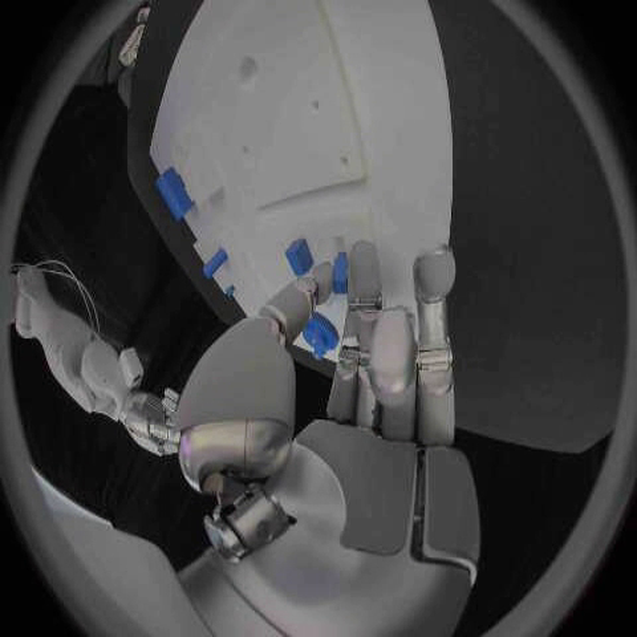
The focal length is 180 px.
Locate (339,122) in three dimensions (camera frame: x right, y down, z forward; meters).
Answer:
(0.009, -0.083, 0.073)

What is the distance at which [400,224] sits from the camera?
101 millimetres

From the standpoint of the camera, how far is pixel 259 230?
0.173 m

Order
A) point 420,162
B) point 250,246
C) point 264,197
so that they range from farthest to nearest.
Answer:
point 250,246 > point 264,197 > point 420,162

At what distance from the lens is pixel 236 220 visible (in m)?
0.182

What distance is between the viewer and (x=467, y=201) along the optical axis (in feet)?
0.231

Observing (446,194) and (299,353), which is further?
(299,353)

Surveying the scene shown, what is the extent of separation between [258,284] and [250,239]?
7.2 cm

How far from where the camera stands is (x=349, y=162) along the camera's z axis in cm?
8.5

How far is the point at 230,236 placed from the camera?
202 mm

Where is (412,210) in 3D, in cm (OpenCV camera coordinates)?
(5.5, -5.2, 9.2)

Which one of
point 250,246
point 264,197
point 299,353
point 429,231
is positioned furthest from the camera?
point 299,353

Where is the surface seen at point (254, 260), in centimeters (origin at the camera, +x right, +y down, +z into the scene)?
(-8.8, -6.0, 21.9)

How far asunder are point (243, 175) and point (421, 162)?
0.137 meters

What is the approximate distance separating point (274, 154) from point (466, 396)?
299 mm

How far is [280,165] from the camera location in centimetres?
10.6

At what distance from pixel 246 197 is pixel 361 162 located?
120 millimetres

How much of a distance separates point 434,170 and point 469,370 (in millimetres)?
171

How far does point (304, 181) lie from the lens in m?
0.106

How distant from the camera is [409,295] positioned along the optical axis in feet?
0.430

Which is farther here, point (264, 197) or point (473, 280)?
point (264, 197)

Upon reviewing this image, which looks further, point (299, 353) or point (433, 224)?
point (299, 353)

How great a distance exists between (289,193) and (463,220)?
0.118 meters
